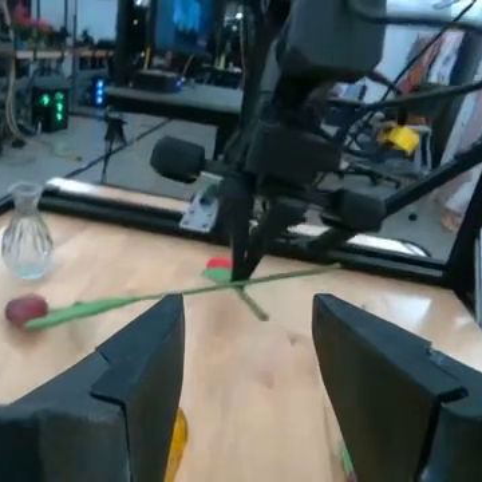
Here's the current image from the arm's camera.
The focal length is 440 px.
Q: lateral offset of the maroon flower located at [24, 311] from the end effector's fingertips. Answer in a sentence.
To be in line with the maroon flower located at [24, 311], the fingertips should slide 19.6 cm to the left.
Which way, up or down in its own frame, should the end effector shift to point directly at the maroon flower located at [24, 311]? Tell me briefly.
Go down.
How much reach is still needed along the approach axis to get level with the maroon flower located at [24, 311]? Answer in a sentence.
The maroon flower located at [24, 311] lies ahead of the gripper tips, along the gripper axis, by 28.9 cm.
